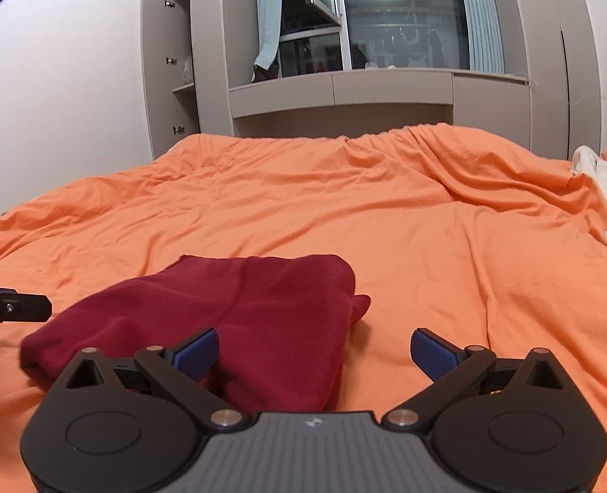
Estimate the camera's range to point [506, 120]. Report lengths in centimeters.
128.3
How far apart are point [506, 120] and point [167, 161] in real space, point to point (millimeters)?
1718
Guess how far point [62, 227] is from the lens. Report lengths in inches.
26.2
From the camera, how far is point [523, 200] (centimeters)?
50.9
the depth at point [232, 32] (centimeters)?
167.0
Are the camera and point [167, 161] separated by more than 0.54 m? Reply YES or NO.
YES
